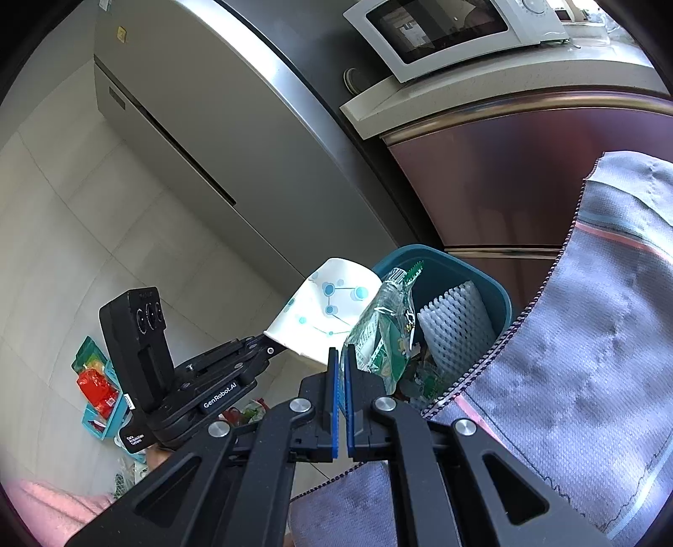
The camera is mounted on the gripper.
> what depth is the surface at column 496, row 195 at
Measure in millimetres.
I'd say 401 millimetres.
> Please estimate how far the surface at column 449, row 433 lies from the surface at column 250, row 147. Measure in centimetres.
Roughly 62.3 centimetres.
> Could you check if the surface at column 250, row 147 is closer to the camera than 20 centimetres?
No.
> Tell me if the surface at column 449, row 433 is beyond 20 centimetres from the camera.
No.
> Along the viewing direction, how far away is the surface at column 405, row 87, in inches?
18.3 inches.
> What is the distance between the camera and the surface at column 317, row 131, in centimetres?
That's 40.9 centimetres.
